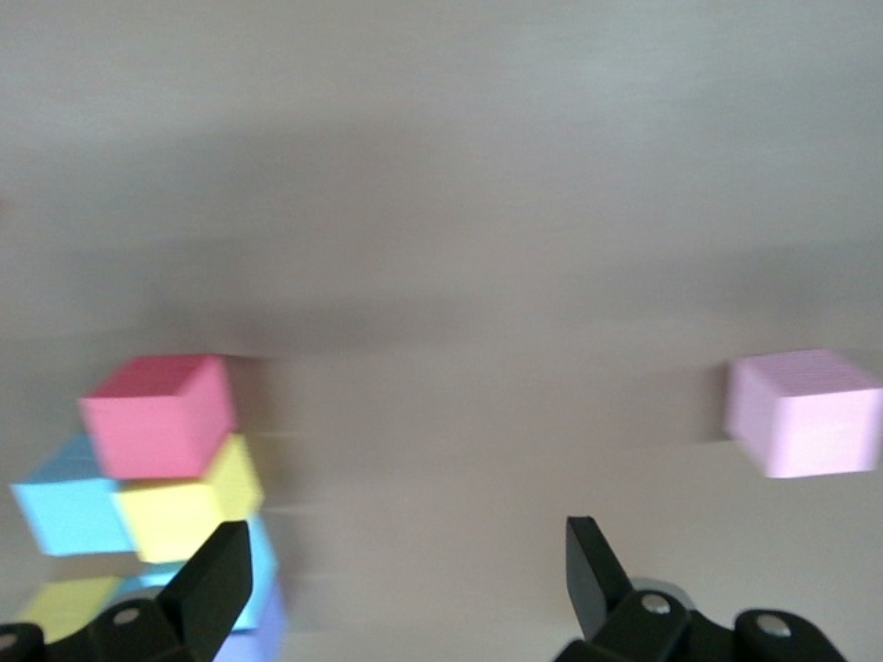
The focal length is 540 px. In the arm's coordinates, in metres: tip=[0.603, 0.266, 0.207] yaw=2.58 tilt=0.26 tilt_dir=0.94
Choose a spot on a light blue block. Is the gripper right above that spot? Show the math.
Light blue block: at (65, 499)
Going straight down, the gripper lands at: (430, 306)
Error right in the image ≈ -0.237 m
Error up in the image ≈ -0.109 m
Image right, in the arm's axes = (cos(yaw), sin(yaw)) = (cos(2.58), sin(2.58)) = (-0.846, 0.533)
Image up, in the arm's axes = (-sin(yaw), cos(yaw)) = (-0.533, -0.846)
Move = error right × image right + error up × image up = -0.237 × (-0.846, 0.533) + (-0.109) × (-0.533, -0.846) = (0.259, -0.034) m
Target = tip + move = (0.603, 0.266) + (0.259, -0.034) = (0.862, 0.232) m
Length of the move = √(0.259² + (-0.034)²) = 0.261 m
Lined up (within 0.02 m)? 0.261 ≥ 0.02, so no
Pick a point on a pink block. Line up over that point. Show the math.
Pink block: at (160, 417)
Going straight down, the gripper lands at: (430, 306)
Error right in the image ≈ -0.159 m
Error up in the image ≈ -0.046 m
Image right, in the arm's axes = (cos(yaw), sin(yaw)) = (cos(2.58), sin(2.58)) = (-0.846, 0.533)
Image up, in the arm's axes = (-sin(yaw), cos(yaw)) = (-0.533, -0.846)
Move = error right × image right + error up × image up = -0.159 × (-0.846, 0.533) + (-0.046) × (-0.533, -0.846) = (0.159, -0.046) m
Target = tip + move = (0.603, 0.266) + (0.159, -0.046) = (0.762, 0.220) m
Length of the move = √(0.159² + (-0.046)²) = 0.166 m
Lined up before moving (within 0.02 m)? 0.166 ≥ 0.02, so no
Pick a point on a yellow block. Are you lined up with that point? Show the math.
Yellow block: at (170, 516)
Going straight down, the gripper lands at: (430, 306)
Error right in the image ≈ -0.169 m
Error up in the image ≈ -0.120 m
Image right, in the arm's axes = (cos(yaw), sin(yaw)) = (cos(2.58), sin(2.58)) = (-0.846, 0.533)
Image up, in the arm's axes = (-sin(yaw), cos(yaw)) = (-0.533, -0.846)
Move = error right × image right + error up × image up = -0.169 × (-0.846, 0.533) + (-0.120) × (-0.533, -0.846) = (0.207, 0.011) m
Target = tip + move = (0.603, 0.266) + (0.207, 0.011) = (0.810, 0.277) m
Length of the move = √(0.207² + 0.011²) = 0.207 m
Lined up (within 0.02 m)? 0.207 ≥ 0.02, so no
